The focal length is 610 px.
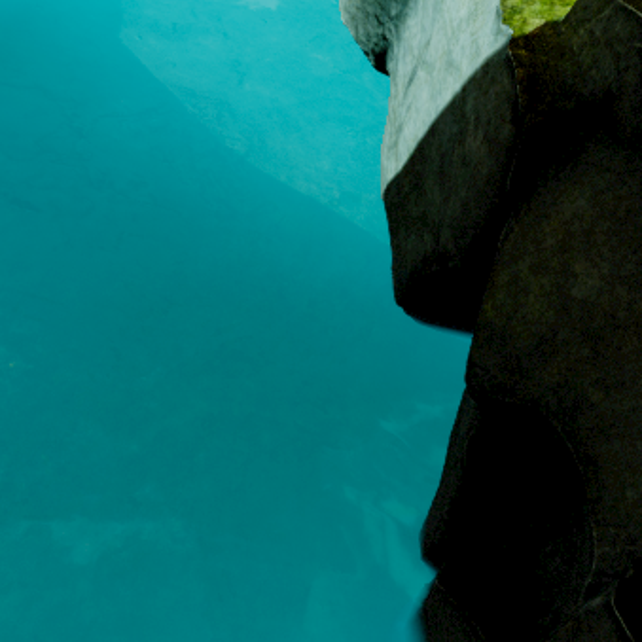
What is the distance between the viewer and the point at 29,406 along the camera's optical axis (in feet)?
14.2

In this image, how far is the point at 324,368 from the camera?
4.96 metres

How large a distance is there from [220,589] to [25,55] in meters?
5.67

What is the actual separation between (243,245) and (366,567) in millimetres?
2992

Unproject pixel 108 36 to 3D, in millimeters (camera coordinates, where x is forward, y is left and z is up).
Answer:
(7243, 2403, 3290)

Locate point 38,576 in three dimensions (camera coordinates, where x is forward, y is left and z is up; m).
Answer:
(3.81, 1.65, -1.51)

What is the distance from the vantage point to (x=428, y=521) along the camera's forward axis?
3598 millimetres

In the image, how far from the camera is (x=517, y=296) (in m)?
2.42

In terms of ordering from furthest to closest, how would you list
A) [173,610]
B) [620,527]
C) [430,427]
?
[430,427]
[173,610]
[620,527]

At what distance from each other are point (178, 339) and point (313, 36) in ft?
16.7

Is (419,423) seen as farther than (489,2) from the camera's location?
Yes

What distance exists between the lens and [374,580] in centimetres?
402

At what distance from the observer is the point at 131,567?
390 centimetres

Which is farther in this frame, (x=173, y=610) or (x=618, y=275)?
(x=173, y=610)

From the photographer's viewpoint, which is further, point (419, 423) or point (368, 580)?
point (419, 423)

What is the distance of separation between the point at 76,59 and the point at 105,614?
5.63 meters

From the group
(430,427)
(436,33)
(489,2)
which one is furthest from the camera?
(430,427)

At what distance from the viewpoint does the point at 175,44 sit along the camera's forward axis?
7.38m

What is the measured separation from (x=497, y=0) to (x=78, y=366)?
3.61 metres

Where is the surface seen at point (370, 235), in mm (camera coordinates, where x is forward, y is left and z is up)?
(5943, -514, 845)

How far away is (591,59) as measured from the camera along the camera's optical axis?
226cm

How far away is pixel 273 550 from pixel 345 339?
1811 mm

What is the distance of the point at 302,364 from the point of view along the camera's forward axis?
16.2 feet
